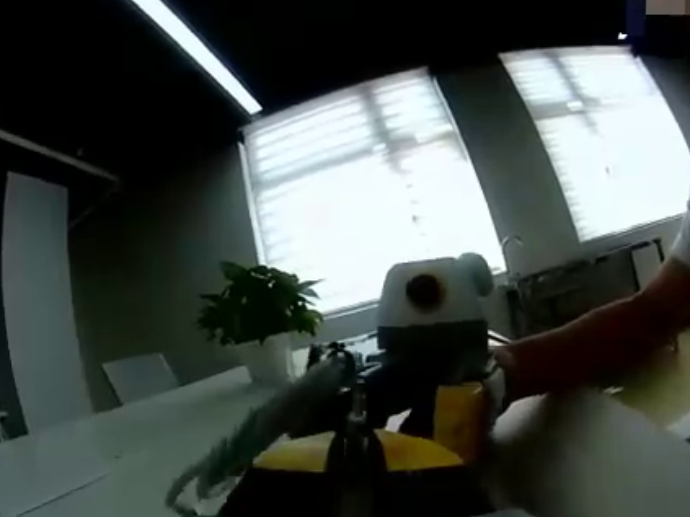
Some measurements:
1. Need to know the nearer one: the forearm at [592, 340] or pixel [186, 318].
the forearm at [592, 340]
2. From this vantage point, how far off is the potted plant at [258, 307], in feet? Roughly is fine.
3 feet
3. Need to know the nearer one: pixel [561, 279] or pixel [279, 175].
pixel [561, 279]
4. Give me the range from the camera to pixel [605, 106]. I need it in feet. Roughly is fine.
7 feet
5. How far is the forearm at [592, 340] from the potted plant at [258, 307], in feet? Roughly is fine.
3 feet
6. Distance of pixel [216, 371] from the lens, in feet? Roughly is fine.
9 feet
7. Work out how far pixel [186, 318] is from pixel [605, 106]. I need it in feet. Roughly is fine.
14 feet
